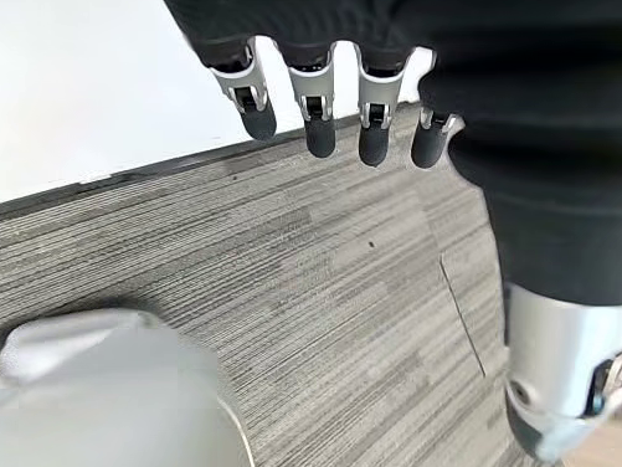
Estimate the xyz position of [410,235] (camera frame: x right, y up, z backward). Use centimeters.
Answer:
(21.7, -0.5, -82.5)

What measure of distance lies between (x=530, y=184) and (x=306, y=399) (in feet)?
2.190

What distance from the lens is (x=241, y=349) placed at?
623 mm

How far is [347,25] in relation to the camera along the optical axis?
77mm

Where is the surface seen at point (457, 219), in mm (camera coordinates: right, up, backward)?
(352, 34, -903)

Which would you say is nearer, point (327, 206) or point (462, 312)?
point (327, 206)

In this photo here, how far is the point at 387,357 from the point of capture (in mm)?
744

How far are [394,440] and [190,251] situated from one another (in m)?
0.517

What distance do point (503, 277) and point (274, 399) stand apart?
0.625 m

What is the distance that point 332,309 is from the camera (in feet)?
2.322

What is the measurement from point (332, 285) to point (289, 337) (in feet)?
0.407

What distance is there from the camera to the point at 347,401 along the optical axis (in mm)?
688

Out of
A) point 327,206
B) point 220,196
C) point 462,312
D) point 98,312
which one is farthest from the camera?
point 462,312

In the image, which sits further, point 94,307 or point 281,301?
point 281,301

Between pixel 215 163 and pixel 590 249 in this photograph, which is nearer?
pixel 590 249

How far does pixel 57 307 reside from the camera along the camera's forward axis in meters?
0.537

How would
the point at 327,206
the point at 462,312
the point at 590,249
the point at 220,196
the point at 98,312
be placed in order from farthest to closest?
the point at 462,312 > the point at 327,206 > the point at 220,196 > the point at 98,312 > the point at 590,249

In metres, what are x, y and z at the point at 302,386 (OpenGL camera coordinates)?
(-0.014, -0.264, -0.656)

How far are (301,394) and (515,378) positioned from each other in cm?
62.6

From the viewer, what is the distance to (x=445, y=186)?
90.3 centimetres

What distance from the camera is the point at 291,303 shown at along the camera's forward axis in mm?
675

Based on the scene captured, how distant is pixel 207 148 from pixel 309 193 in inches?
7.95

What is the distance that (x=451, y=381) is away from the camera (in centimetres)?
80.9
